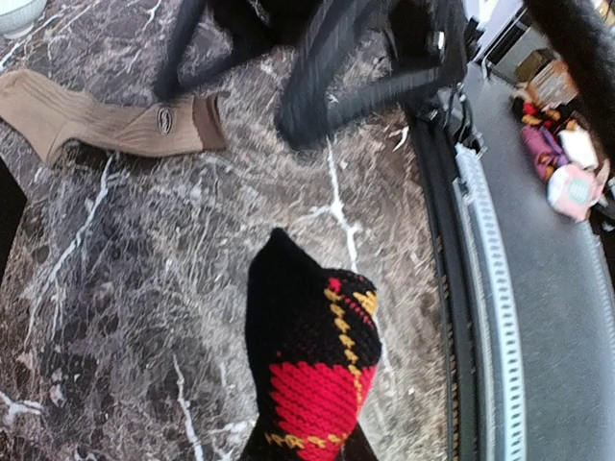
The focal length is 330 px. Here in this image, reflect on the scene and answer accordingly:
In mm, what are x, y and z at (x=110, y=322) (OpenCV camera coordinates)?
(-140, 67, 211)

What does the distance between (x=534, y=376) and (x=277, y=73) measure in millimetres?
495

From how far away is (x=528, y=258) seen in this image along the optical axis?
1.262ft

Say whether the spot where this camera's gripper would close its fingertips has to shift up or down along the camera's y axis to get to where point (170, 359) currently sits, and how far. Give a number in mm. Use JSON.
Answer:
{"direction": "down", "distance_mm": 38}

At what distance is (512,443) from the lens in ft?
0.849

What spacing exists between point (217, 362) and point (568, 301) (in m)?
0.499

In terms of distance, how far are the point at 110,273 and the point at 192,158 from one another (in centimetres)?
12.8

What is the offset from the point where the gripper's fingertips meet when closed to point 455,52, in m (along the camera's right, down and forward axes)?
(0.054, -0.119, 0.006)

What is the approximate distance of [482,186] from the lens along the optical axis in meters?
0.412

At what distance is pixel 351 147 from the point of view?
360 millimetres

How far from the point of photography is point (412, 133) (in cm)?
41.2

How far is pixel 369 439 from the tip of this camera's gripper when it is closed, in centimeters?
18.9

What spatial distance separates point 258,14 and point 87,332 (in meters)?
0.243

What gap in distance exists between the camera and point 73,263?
21.8cm

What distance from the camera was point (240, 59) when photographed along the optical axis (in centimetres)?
17.0

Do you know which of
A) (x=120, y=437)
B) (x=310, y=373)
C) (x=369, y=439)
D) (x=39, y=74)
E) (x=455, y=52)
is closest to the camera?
(x=310, y=373)

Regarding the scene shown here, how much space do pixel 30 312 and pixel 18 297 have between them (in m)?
0.017

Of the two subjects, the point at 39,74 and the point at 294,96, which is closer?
the point at 294,96

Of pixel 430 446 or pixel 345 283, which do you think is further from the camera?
pixel 430 446

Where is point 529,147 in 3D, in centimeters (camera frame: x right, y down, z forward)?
(43.2, -15.9, 50.1)

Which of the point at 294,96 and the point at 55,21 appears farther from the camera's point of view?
the point at 55,21

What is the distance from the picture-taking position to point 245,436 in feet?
0.678

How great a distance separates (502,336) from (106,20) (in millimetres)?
653

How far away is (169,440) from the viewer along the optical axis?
188mm

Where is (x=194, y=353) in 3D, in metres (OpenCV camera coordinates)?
(-0.077, 0.089, 0.222)

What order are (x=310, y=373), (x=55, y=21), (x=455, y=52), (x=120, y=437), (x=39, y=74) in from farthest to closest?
(x=55, y=21), (x=39, y=74), (x=120, y=437), (x=455, y=52), (x=310, y=373)

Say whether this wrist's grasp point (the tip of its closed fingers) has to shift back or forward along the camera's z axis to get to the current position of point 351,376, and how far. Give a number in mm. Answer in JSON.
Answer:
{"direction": "back", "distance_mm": 28}
